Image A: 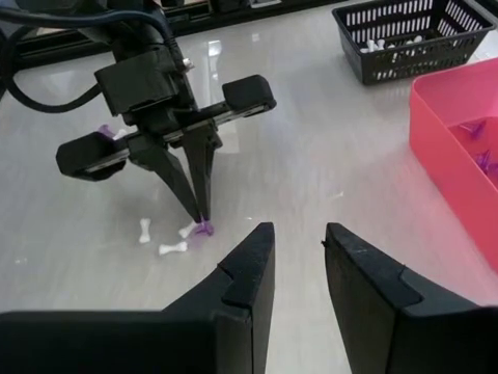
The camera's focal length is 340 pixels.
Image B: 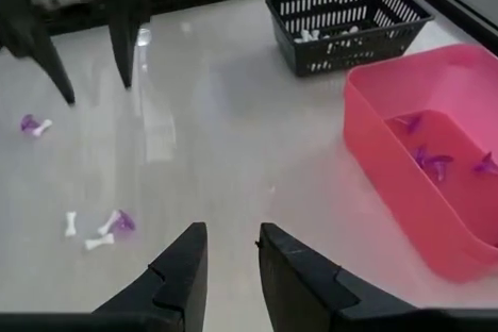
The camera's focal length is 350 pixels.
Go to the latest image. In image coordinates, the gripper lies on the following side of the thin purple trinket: left.
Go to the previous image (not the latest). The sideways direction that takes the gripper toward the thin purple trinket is right.
